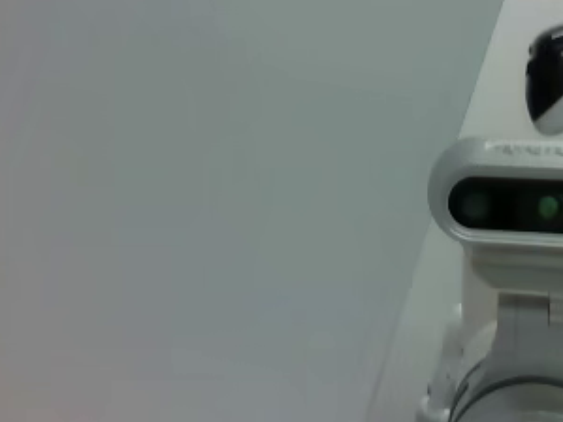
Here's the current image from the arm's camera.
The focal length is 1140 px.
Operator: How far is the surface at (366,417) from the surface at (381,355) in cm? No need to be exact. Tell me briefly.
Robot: Around 4 cm.
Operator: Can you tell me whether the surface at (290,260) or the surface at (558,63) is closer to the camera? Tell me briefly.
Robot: It's the surface at (290,260).
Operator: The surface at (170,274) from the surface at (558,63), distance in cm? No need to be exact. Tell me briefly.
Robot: About 138 cm apart.
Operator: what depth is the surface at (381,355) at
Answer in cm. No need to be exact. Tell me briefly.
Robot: 79 cm from the camera.
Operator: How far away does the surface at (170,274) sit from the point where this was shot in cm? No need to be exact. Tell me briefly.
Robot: Approximately 79 cm.
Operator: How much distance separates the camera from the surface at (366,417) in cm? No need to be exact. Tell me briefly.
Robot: Depth: 79 cm.
